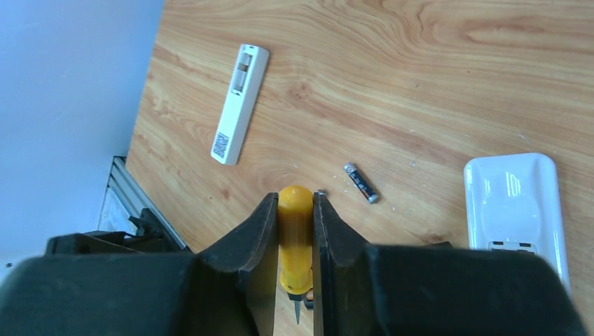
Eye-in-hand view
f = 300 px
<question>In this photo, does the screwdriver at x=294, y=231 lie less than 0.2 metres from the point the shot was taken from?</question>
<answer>yes</answer>
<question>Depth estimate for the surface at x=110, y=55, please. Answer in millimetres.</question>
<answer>584</answer>
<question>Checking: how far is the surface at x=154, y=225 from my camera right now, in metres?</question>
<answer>0.517</answer>
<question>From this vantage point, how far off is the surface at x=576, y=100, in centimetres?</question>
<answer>18.2</answer>
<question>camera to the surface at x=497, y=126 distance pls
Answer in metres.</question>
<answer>0.208</answer>
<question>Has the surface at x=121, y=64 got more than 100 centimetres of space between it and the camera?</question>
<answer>no</answer>
